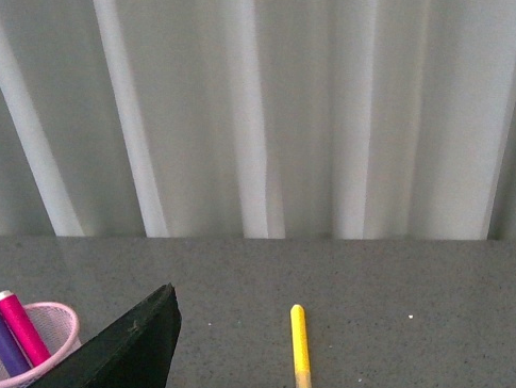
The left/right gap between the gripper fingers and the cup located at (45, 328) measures 25.5cm to the left.
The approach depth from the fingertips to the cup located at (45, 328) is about 20.3cm.
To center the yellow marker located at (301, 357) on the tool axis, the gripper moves 1.8cm to the left and 28.1cm down.
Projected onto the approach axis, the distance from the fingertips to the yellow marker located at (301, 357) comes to 22.0cm.
